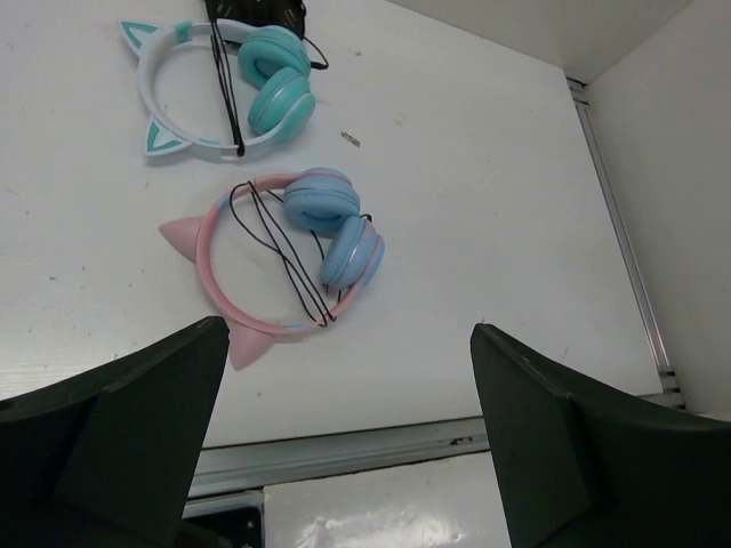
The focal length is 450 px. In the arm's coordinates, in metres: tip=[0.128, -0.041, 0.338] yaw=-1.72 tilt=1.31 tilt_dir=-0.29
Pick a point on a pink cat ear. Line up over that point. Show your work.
Pink cat ear: at (181, 233)
Spot straight below the gripper: (200, 414)
Gap right in the image ≈ -0.047 m
Gap up in the image ≈ 0.182 m
Image right, in the arm's axes = (cos(yaw), sin(yaw)) = (cos(-1.72), sin(-1.72)) = (-0.149, -0.989)
Image up, in the arm's axes = (-sin(yaw), cos(yaw)) = (0.989, -0.149)
Move = gap right × image right + gap up × image up = -0.047 × (-0.149, -0.989) + 0.182 × (0.989, -0.149) = (0.187, 0.019) m
New position = tip + move = (0.128, -0.041) + (0.187, 0.019) = (0.315, -0.022) m
Distance to move = √(0.187² + 0.019²) = 0.188 m
Lined up before moving (within 0.02 m)? 0.188 ≥ 0.02, so no
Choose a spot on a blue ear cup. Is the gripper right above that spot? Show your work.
Blue ear cup: at (321, 199)
Spot straight below the gripper: (200, 414)
Gap right in the image ≈ 0.084 m
Gap up in the image ≈ 0.223 m
Image right, in the arm's axes = (cos(yaw), sin(yaw)) = (cos(-1.72), sin(-1.72)) = (-0.149, -0.989)
Image up, in the arm's axes = (-sin(yaw), cos(yaw)) = (0.989, -0.149)
Move = gap right × image right + gap up × image up = 0.084 × (-0.149, -0.989) + 0.223 × (0.989, -0.149) = (0.208, -0.116) m
New position = tip + move = (0.128, -0.041) + (0.208, -0.116) = (0.336, -0.157) m
Distance to move = √(0.208² + (-0.116)²) = 0.238 m
Lined up (within 0.02 m)? 0.238 ≥ 0.02, so no
